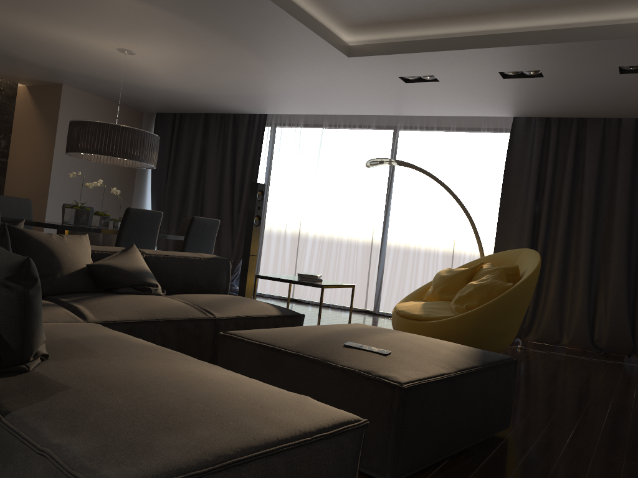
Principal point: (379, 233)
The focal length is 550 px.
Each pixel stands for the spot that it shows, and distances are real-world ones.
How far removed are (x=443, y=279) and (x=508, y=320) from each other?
964mm

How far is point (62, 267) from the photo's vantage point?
2820mm

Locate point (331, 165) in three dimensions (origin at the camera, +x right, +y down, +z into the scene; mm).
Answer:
(-653, -942, 7546)

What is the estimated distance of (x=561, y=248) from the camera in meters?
6.01

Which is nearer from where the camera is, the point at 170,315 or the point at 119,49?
the point at 170,315

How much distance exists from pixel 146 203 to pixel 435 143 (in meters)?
4.57

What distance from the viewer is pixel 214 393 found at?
4.79ft

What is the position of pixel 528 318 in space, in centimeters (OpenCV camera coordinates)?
(167, 95, 614)

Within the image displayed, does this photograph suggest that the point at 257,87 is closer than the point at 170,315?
No

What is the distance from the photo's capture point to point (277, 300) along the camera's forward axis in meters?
7.46

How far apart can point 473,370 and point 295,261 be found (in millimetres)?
5462

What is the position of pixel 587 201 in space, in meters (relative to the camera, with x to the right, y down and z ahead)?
(2.24, -0.34, 5.90)

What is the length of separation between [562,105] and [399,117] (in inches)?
90.0

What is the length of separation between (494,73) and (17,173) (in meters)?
6.33

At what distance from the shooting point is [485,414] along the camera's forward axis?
96.3 inches

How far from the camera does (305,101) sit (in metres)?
6.49

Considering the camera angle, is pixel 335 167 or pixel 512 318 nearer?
pixel 512 318

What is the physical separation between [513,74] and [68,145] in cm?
409

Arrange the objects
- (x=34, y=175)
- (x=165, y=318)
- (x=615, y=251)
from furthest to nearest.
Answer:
(x=34, y=175) > (x=615, y=251) > (x=165, y=318)

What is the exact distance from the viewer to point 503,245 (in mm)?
6247

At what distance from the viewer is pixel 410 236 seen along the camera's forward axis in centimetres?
701

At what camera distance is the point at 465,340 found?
4006 mm

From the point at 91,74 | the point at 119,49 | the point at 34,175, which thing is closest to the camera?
the point at 119,49
